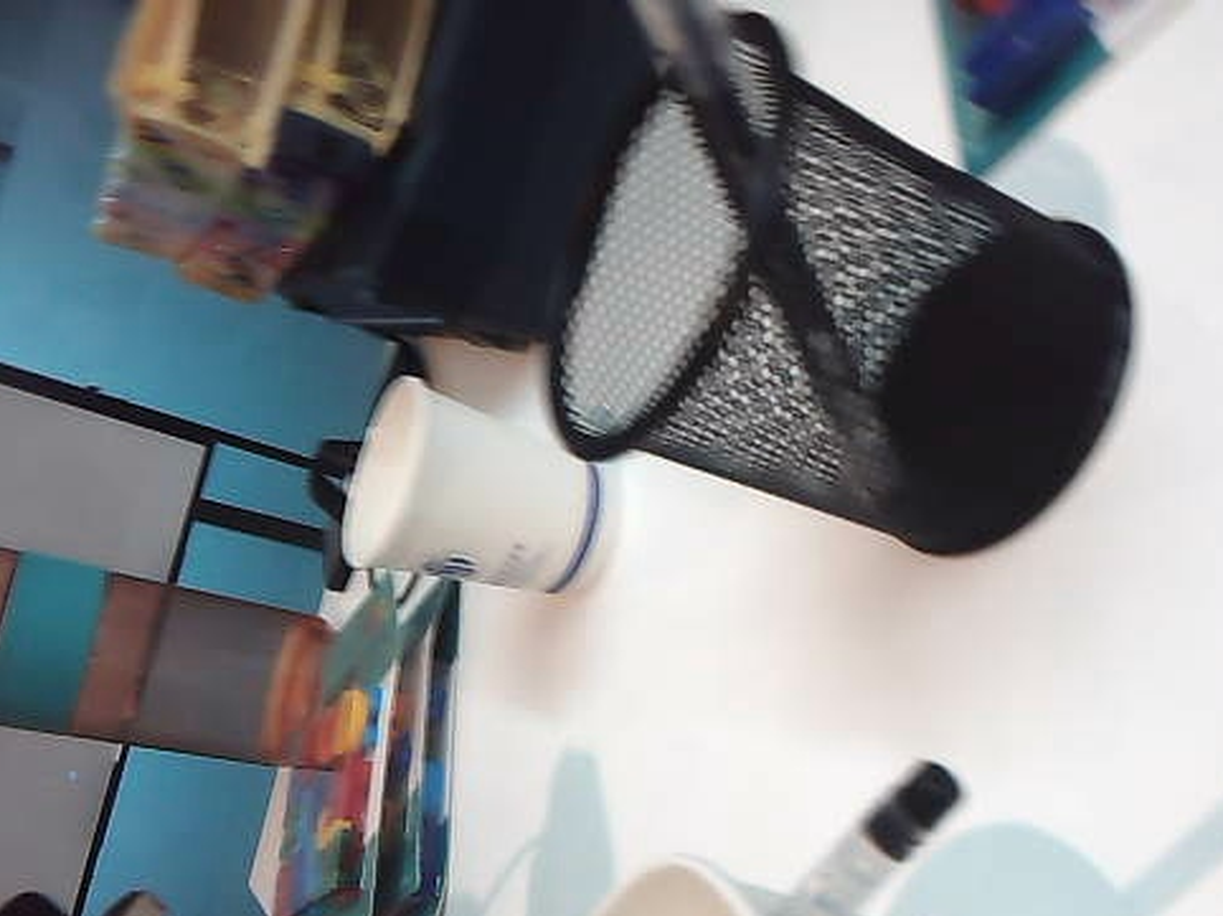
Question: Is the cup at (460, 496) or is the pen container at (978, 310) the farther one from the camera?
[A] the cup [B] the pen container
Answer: A

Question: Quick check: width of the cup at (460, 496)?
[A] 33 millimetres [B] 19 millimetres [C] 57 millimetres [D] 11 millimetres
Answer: C

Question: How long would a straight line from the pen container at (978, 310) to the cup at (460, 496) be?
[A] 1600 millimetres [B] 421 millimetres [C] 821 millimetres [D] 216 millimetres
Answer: D

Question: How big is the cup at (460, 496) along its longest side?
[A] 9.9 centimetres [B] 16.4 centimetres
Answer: A

